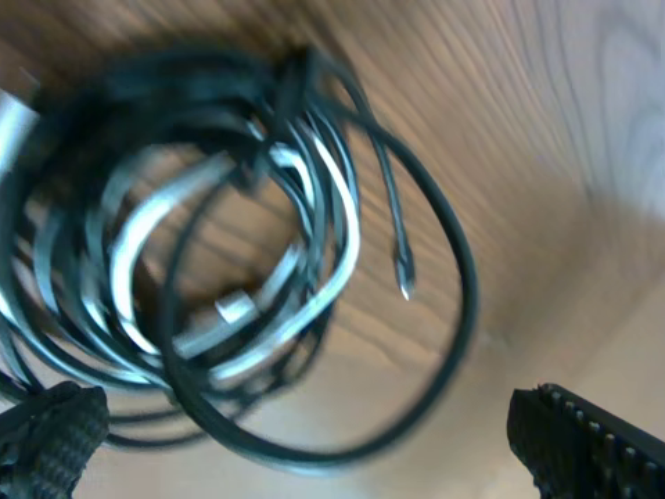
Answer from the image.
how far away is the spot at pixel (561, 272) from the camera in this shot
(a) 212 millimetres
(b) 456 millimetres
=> b
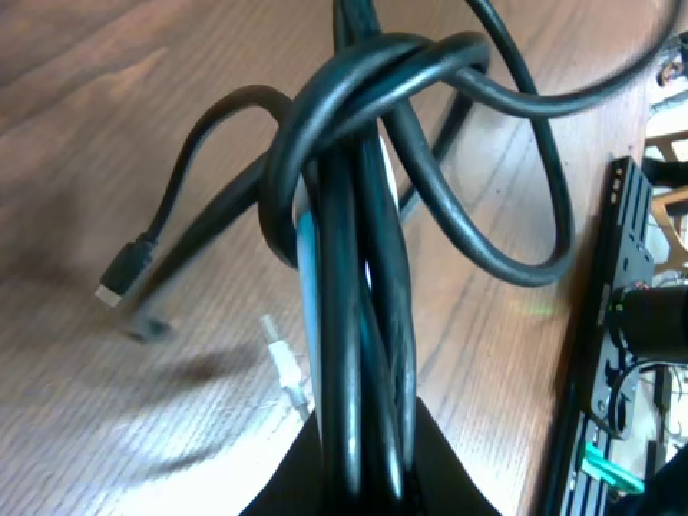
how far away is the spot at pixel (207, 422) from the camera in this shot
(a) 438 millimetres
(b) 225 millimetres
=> b
